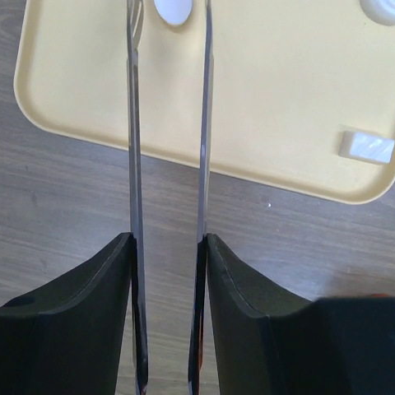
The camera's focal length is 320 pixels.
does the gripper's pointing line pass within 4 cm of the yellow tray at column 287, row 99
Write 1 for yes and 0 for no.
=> 0
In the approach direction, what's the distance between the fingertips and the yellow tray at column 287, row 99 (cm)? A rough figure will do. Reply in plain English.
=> 15 cm more.
